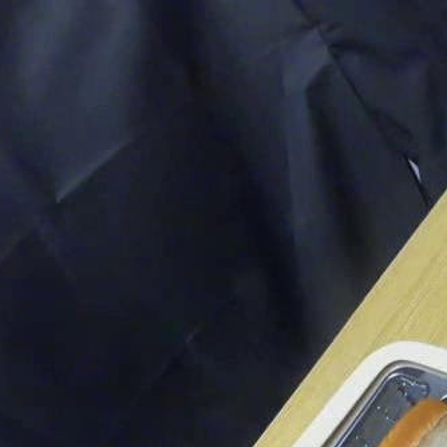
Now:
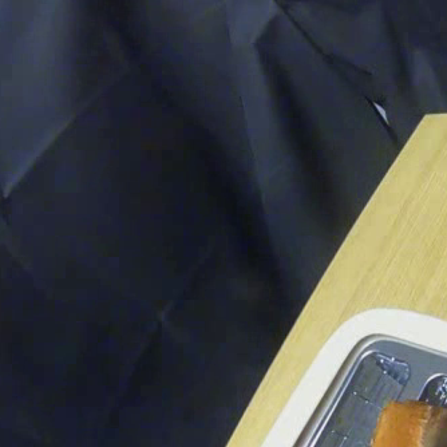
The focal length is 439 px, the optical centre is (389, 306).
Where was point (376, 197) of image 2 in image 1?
[406, 249]
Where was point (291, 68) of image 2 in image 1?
[337, 119]
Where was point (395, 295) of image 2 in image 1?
[417, 337]
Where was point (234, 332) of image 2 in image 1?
[253, 363]
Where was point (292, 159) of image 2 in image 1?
[328, 206]
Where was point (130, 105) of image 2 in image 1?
[185, 135]
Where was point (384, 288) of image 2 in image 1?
[406, 332]
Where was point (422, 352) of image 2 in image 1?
[440, 378]
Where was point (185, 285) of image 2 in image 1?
[213, 312]
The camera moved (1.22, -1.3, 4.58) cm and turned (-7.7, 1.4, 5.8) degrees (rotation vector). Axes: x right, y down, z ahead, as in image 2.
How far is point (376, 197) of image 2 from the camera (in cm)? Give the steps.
Same point in image 1: (406, 249)
Lens distortion: too large to triangulate
Estimated depth ≈ 55.3 cm
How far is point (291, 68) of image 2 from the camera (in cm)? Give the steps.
Same point in image 1: (337, 119)
Lens distortion: too large to triangulate
Estimated depth ≈ 69.9 cm
